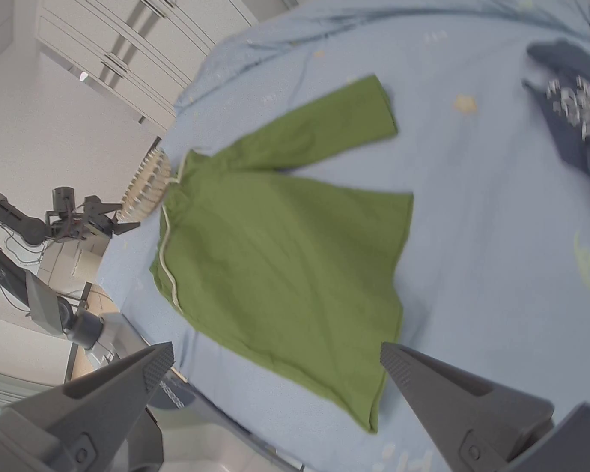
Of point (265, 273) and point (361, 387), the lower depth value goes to point (361, 387).
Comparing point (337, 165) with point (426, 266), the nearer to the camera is point (426, 266).
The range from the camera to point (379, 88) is 29 cm.
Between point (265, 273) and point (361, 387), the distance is 18 cm.
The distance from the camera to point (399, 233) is 22 cm.
